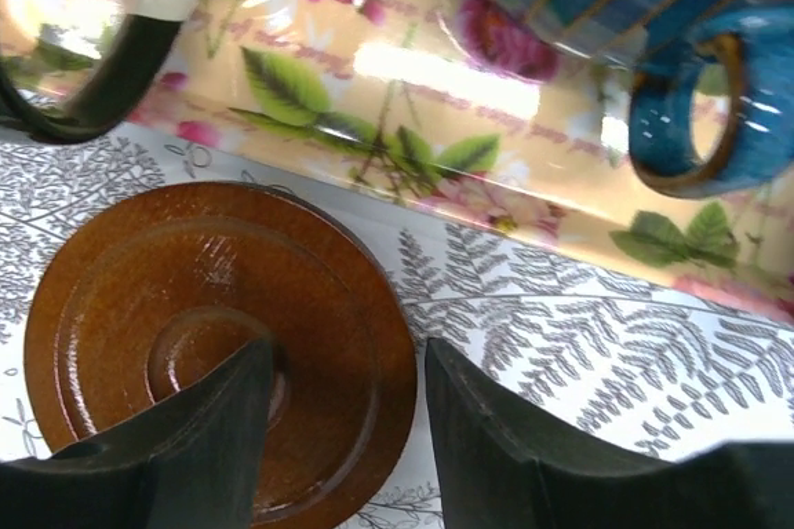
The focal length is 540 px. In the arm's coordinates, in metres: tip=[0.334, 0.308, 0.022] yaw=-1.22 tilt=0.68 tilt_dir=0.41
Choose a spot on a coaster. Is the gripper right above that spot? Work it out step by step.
Coaster: at (189, 270)
Where the gripper would land: (348, 352)
Gap right in the image ≈ -0.042 m
Gap up in the image ≈ 0.023 m
Image right, in the arm's axes = (cos(yaw), sin(yaw)) = (cos(-1.22), sin(-1.22)) = (0.344, -0.939)
Image up, in the arm's axes = (-sin(yaw), cos(yaw)) = (0.939, 0.344)
Move = gap right × image right + gap up × image up = -0.042 × (0.344, -0.939) + 0.023 × (0.939, 0.344) = (0.007, 0.047) m
Goal = tip + move = (0.334, 0.308) + (0.007, 0.047) = (0.341, 0.355) m
Length of the move = √(0.007² + 0.047²) = 0.048 m
Lined up (within 0.02 m)? 0.048 ≥ 0.02, so no
